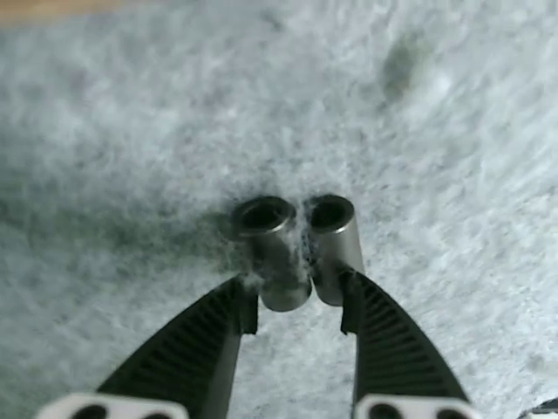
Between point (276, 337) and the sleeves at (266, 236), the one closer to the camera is the sleeves at (266, 236).
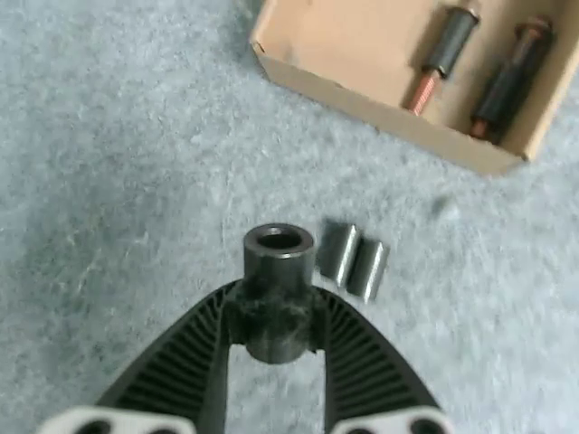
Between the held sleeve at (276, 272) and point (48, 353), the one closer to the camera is the held sleeve at (276, 272).
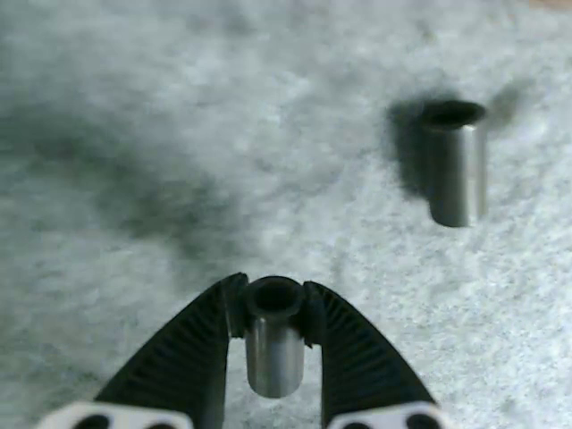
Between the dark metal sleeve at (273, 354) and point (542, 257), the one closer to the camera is the dark metal sleeve at (273, 354).
